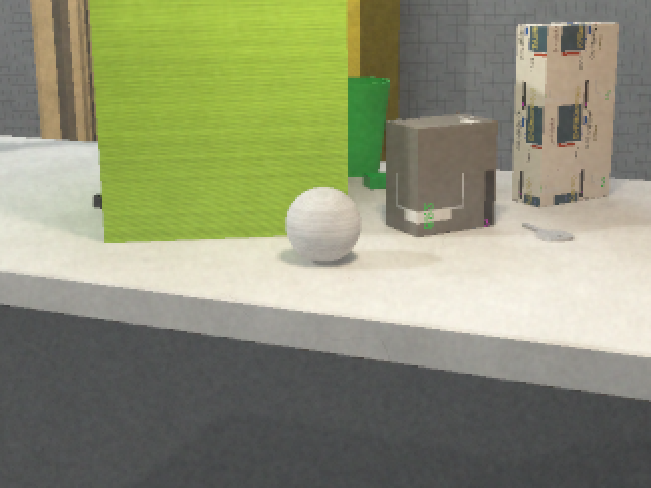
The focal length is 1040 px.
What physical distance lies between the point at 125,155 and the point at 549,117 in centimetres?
38.3

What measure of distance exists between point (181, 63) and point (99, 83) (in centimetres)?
6.6

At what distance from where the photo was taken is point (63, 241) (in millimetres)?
855

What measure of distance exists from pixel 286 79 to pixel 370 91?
26.2 centimetres

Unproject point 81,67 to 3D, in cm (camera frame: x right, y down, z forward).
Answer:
(-66.9, -48.6, 285.9)

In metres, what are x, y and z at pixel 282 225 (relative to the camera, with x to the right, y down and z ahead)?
(-0.036, -0.015, 0.864)

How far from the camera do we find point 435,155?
0.846 m

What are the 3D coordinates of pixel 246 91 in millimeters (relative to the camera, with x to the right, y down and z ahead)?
(-63, -123, 832)

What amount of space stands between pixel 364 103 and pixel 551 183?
229 mm

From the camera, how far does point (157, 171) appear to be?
84.0cm

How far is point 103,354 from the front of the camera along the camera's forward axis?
2427mm

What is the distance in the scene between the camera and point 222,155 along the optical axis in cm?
84.3

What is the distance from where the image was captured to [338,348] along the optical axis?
0.675 meters

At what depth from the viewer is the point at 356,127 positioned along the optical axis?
1.092 meters

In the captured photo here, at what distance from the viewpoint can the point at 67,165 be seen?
1194 millimetres

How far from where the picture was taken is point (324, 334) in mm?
677
